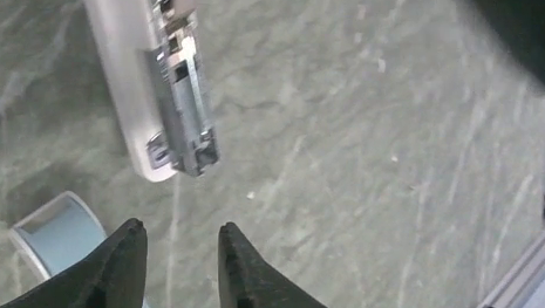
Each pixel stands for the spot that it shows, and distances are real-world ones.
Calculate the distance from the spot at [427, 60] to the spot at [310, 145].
It comes to 12.9 centimeters.
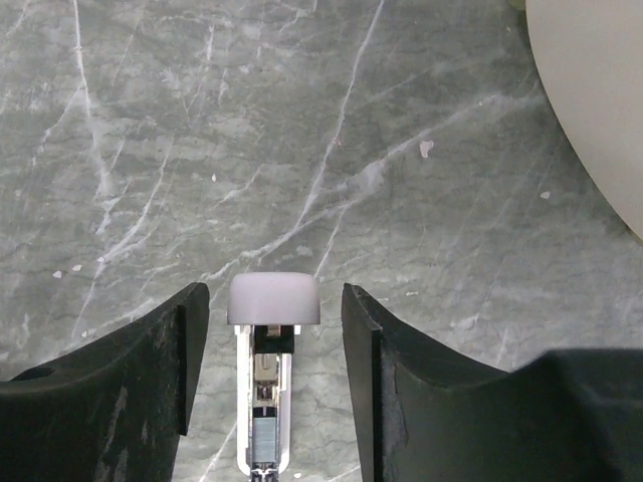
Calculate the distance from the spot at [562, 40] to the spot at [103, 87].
It comes to 21.7 centimeters.
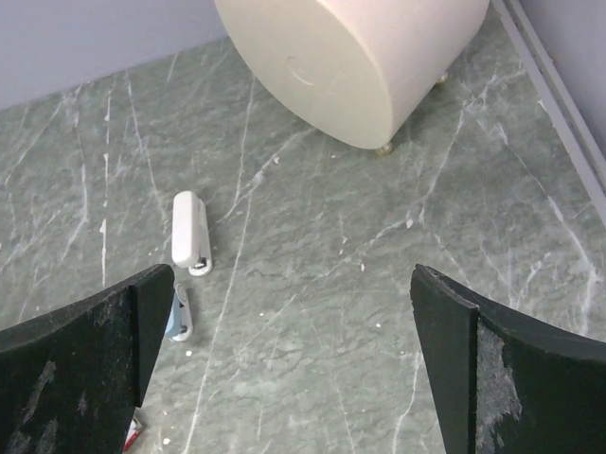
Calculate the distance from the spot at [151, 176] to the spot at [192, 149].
It comes to 7.1 centimeters.
